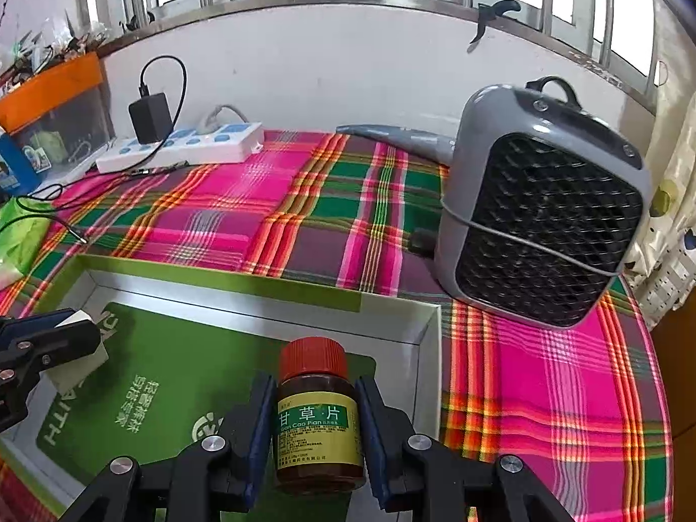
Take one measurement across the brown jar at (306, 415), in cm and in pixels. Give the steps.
True size ≈ 2.7 cm
Edge pixels: (276, 419), (357, 411)
Apparent size = √((357 − 276)² + (419 − 411)²) = 81 px
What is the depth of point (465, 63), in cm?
31.8
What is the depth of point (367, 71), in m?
0.371
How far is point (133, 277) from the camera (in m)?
0.178
